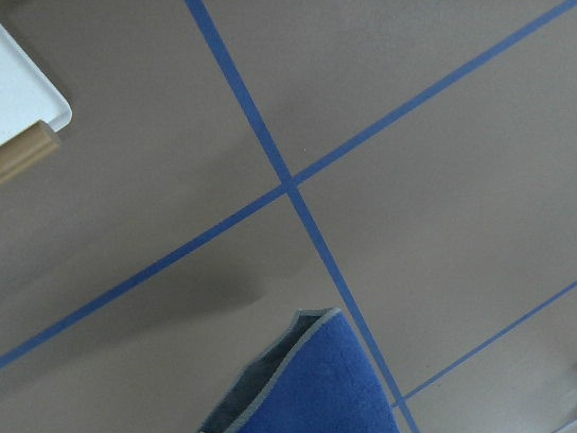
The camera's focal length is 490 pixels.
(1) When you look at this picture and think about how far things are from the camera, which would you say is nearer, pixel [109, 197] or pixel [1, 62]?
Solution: pixel [1, 62]
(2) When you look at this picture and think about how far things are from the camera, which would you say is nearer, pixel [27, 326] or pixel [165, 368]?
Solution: pixel [27, 326]
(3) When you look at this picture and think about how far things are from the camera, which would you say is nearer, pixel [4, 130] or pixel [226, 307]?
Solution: pixel [4, 130]
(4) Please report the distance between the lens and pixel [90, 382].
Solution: 43.4 cm
